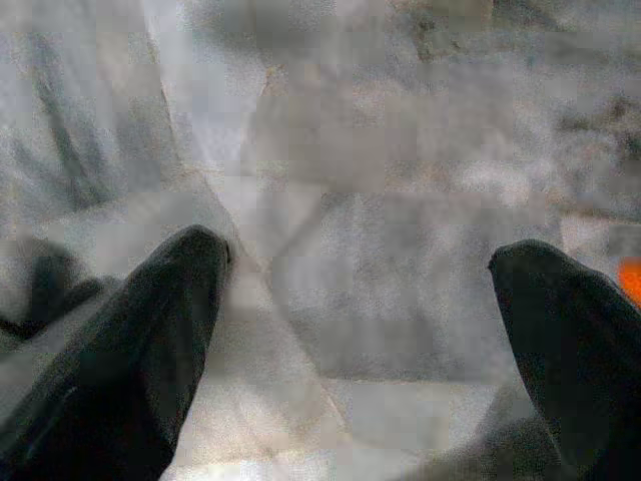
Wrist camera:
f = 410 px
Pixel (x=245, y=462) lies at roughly 634 millimeters from the camera.
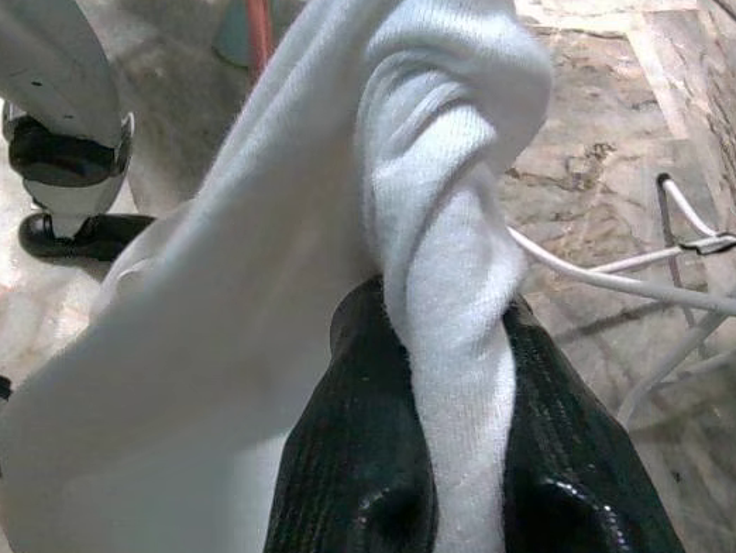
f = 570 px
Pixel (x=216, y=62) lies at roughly 978 millimeters from the camera.
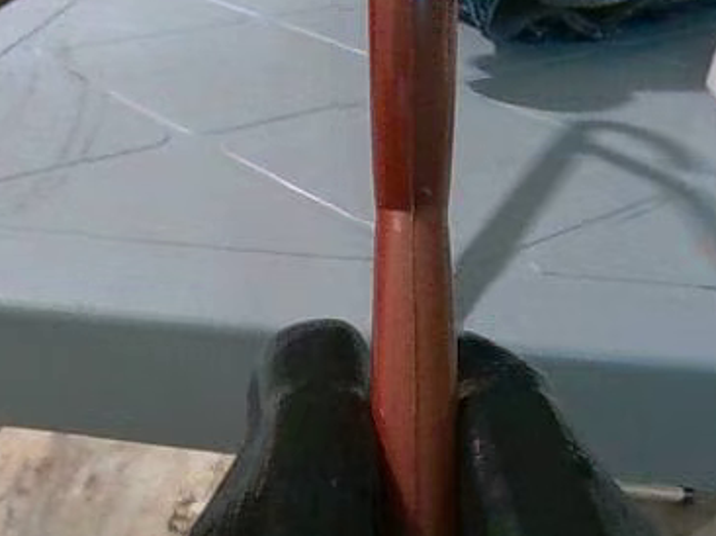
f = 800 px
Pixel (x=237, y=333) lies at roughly 209 millimeters from the camera.
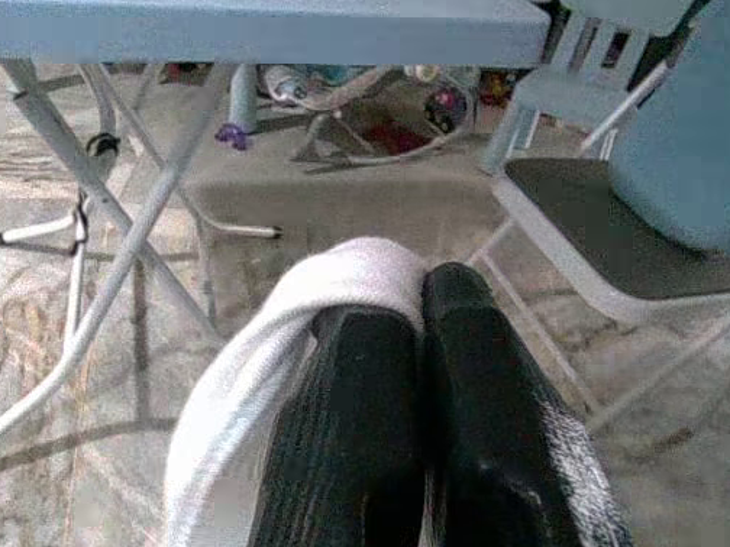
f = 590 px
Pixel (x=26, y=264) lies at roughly 1148 millimeters from the camera.
